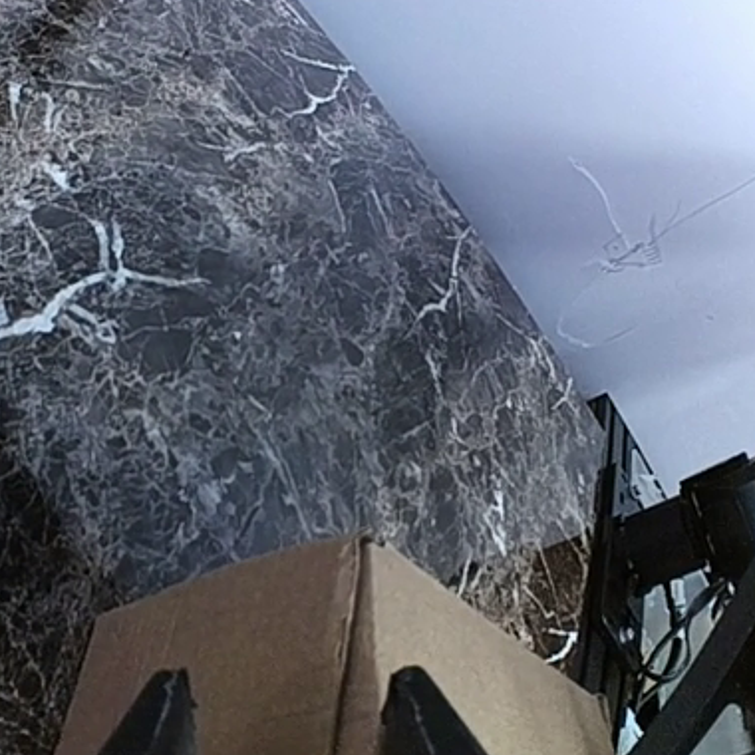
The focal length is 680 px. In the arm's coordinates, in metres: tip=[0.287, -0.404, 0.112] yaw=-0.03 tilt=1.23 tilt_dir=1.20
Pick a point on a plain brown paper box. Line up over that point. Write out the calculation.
Plain brown paper box: at (293, 638)
Going straight down, the gripper lands at: (28, 726)
Error right in the picture ≈ 0.014 m
Error up in the picture ≈ 0.014 m
Picture right, in the arm's axes = (cos(yaw), sin(yaw)) = (cos(-0.03), sin(-0.03)) = (1.000, -0.030)
Picture up, in the arm's axes = (-sin(yaw), cos(yaw)) = (0.030, 1.000)
Move = error right × picture right + error up × picture up = 0.014 × (1.000, -0.030) + 0.014 × (0.030, 1.000) = (0.014, 0.014) m
New position = tip + move = (0.287, -0.404) + (0.014, 0.014) = (0.301, -0.390) m
Distance to move = √(0.014² + 0.014²) = 0.01980 m
Lined up to begin with (within 0.02 m)? 0.01980 < 0.02, so yes
